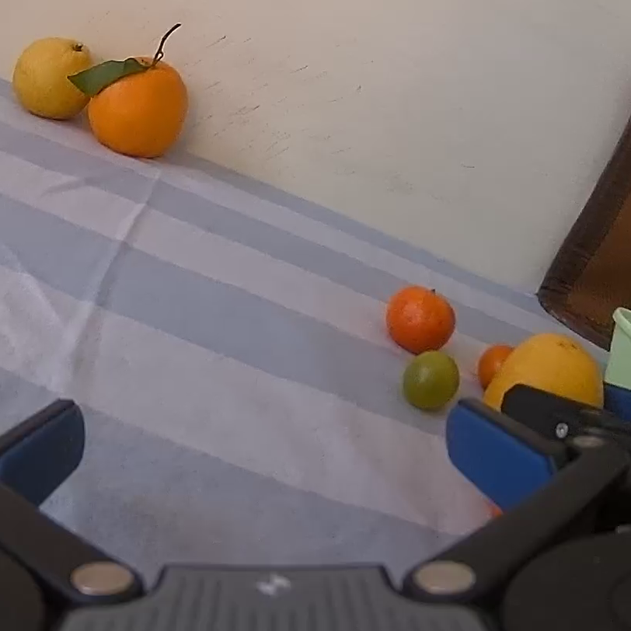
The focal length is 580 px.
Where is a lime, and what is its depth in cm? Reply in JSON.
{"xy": [430, 380], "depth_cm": 26.0}
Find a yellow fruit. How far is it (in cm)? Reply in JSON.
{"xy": [50, 77], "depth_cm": 41.6}
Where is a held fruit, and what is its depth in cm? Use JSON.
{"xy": [547, 359], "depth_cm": 23.7}
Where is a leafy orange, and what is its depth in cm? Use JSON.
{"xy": [139, 110], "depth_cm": 41.9}
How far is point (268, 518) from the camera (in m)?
0.178
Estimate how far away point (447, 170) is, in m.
0.522
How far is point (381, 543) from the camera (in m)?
0.183
